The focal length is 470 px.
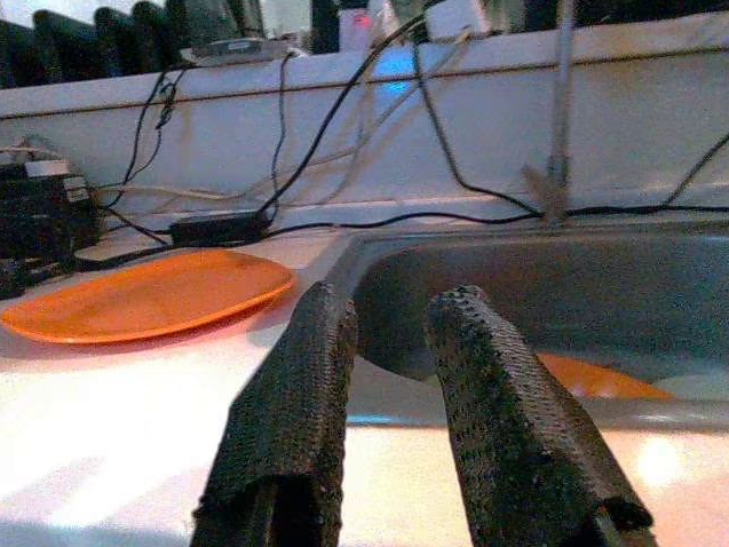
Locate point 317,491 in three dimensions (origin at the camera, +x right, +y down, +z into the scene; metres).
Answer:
(-0.006, 0.028, 0.059)

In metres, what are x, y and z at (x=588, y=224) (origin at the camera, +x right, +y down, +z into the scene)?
(0.286, -0.062, 0.583)

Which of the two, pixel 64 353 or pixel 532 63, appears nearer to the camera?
pixel 64 353

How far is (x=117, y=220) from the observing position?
0.71 metres

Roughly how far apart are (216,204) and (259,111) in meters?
0.15

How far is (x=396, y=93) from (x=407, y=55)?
0.156 ft

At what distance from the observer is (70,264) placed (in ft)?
1.80

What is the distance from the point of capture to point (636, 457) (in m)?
0.18

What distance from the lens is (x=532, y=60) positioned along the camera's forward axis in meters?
0.56

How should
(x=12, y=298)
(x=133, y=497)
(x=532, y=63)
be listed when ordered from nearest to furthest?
(x=133, y=497), (x=12, y=298), (x=532, y=63)

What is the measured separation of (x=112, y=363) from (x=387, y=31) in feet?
1.67

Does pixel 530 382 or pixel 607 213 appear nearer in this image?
pixel 530 382

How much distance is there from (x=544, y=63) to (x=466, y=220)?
216 millimetres

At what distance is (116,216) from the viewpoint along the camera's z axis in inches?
28.13

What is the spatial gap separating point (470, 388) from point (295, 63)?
61.5 centimetres

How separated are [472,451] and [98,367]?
0.962 feet

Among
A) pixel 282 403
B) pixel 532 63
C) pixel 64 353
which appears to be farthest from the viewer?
pixel 532 63

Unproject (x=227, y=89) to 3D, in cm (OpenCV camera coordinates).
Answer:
(-19.0, -25.4, 63.0)

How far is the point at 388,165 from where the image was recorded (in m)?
0.64

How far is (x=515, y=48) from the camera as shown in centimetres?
55.9

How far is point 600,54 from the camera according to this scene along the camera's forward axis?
1.780 ft

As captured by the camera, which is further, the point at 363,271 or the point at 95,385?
the point at 363,271

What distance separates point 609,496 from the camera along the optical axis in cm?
5.4
